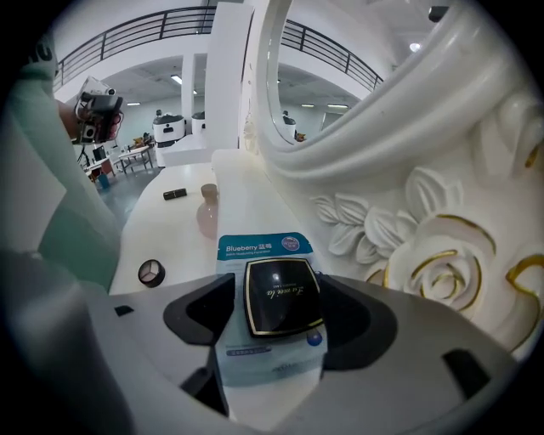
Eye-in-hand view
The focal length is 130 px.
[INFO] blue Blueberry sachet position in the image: (259, 247)
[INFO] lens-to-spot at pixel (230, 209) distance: 207 mm
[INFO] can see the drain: 0
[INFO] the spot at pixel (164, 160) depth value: 777 mm
